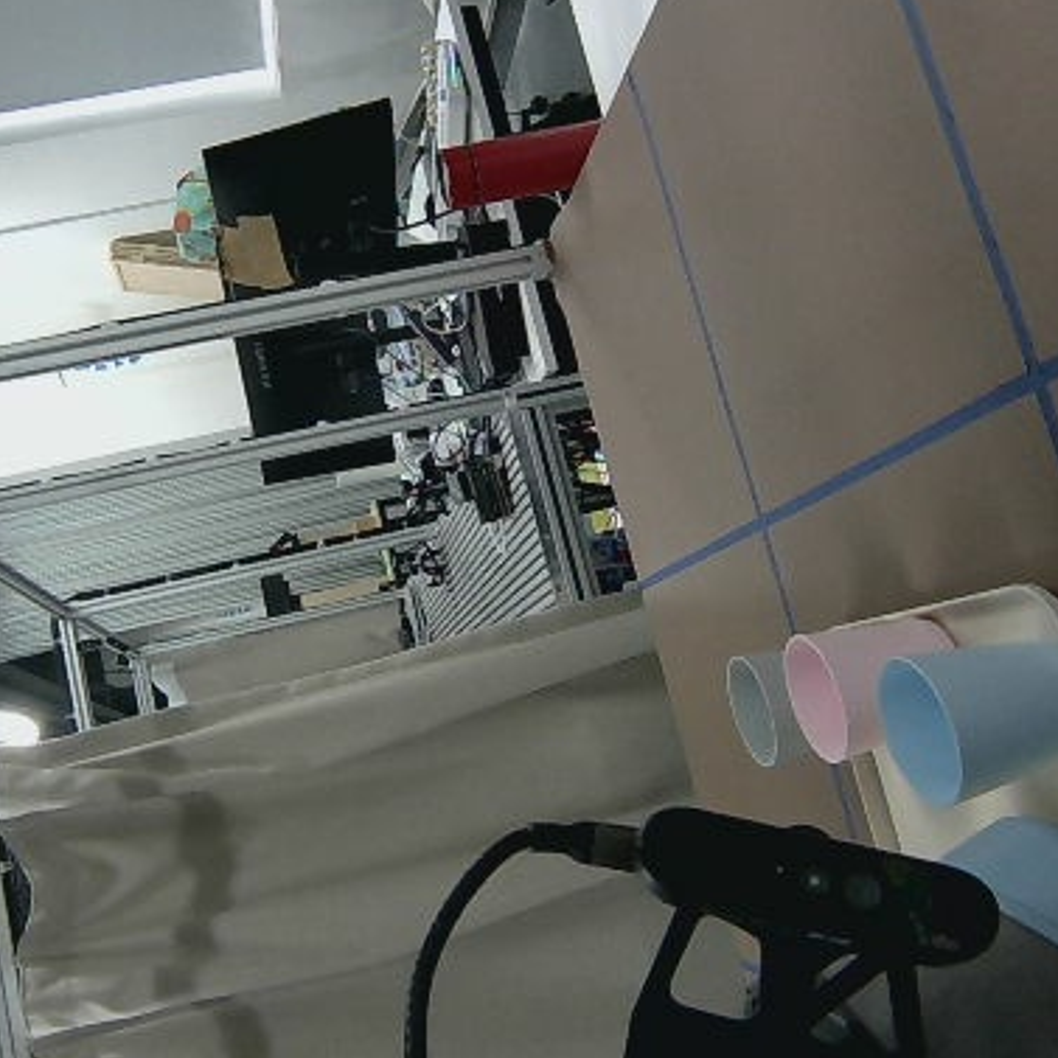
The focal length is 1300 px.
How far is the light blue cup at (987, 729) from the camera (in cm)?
61.2
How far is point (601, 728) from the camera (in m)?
1.95
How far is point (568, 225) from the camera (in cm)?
137.1
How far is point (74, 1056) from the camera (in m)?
1.81
